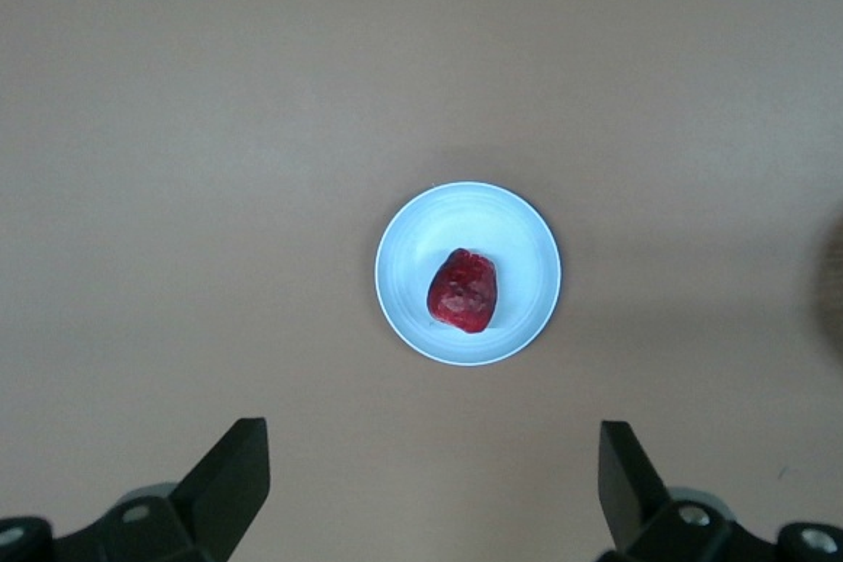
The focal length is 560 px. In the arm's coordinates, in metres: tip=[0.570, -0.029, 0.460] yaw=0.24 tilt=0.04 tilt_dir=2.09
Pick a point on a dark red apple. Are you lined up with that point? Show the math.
Dark red apple: at (462, 289)
Spot straight below the gripper: (463, 286)
Gap right in the image ≈ -0.002 m
Gap up in the image ≈ -0.004 m
Image right, in the arm's axes = (cos(yaw), sin(yaw)) = (cos(0.24), sin(0.24)) = (0.971, 0.238)
Image up, in the arm's axes = (-sin(yaw), cos(yaw)) = (-0.238, 0.971)
Move = gap right × image right + gap up × image up = -0.002 × (0.971, 0.238) + (-0.004) × (-0.238, 0.971) = (-0.001, -0.004) m
New position = tip + move = (0.570, -0.029) + (-0.001, -0.004) = (0.569, -0.033) m
Distance to move = √((-0.001)² + (-0.004)²) = 0.004 m
Lined up (within 0.02 m)? 0.004 < 0.02, so yes
